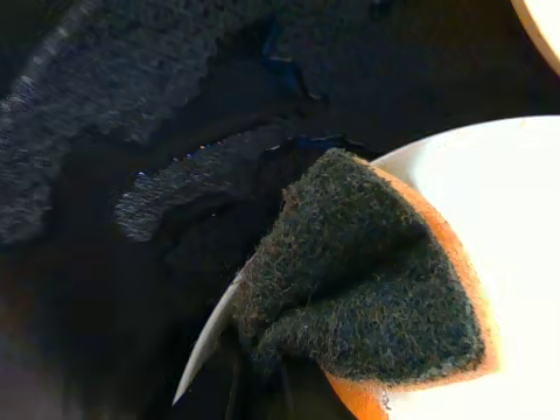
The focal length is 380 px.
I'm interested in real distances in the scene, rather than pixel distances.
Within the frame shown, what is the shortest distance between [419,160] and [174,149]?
69mm

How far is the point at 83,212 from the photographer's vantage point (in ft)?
0.342

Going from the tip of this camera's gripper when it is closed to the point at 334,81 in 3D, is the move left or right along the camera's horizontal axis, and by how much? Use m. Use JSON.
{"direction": "right", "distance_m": 0.022}

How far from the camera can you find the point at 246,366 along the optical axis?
0.274 feet

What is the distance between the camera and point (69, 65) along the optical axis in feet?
0.350

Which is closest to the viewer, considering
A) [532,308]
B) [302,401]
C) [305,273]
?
[302,401]

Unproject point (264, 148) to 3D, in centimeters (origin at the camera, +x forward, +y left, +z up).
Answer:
(11.0, 0.5, 1.8)

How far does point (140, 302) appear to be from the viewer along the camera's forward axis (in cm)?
10.4

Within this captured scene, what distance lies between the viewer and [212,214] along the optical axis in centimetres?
10.7

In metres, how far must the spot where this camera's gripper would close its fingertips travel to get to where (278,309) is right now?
0.012

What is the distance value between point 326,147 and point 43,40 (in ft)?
0.290

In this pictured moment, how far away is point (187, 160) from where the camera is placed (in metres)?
0.108

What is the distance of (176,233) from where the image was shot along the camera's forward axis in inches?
4.17

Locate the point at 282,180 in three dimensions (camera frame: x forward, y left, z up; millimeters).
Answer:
(109, -1, 9)

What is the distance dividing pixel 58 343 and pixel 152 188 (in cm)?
5.0

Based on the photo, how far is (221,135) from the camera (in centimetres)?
10.9

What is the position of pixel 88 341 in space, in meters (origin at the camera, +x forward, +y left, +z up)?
(0.102, 0.053, -0.036)

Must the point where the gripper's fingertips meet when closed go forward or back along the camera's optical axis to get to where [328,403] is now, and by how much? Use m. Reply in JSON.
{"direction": "back", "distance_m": 0.036}

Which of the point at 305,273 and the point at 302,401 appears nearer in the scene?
the point at 302,401

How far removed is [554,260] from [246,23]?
113 millimetres

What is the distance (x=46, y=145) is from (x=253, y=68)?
0.064m

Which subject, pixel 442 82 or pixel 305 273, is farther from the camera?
pixel 442 82

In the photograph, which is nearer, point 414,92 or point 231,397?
point 231,397

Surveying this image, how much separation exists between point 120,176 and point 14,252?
0.036 metres

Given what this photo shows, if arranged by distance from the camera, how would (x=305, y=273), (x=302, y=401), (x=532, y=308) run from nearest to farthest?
(x=302, y=401) → (x=305, y=273) → (x=532, y=308)

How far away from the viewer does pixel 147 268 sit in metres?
0.104

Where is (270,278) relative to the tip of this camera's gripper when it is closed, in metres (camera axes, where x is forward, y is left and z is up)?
(-0.003, -0.003, 0.017)
